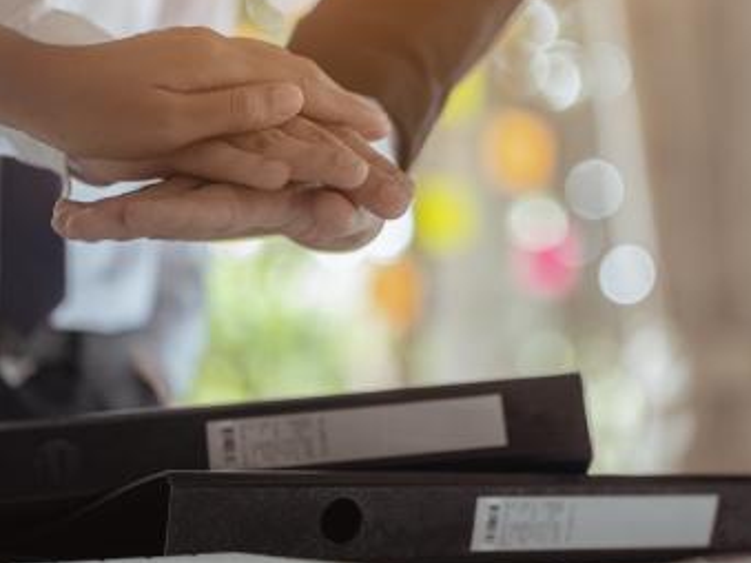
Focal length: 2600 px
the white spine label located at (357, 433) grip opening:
2.3cm.
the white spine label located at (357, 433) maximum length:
13.3cm.
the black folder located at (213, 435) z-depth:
115.7cm.
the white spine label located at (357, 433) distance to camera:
115.5cm.
